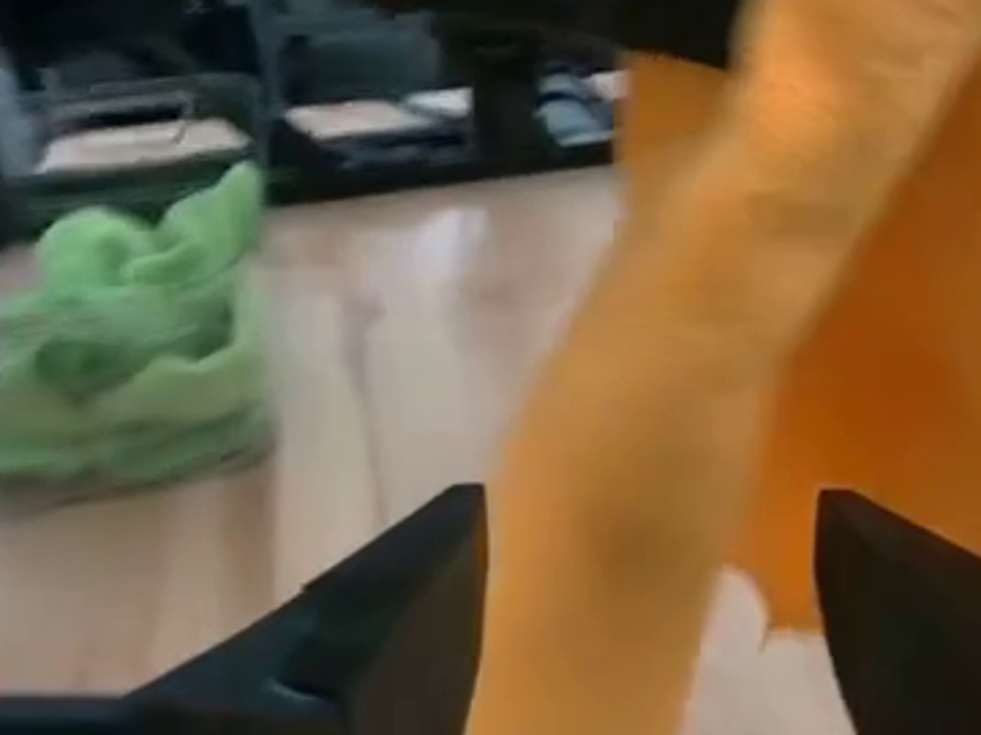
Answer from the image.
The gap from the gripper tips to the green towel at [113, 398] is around 0.33 m.
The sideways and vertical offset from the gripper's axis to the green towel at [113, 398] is 0.21 m left and 0.09 m down.
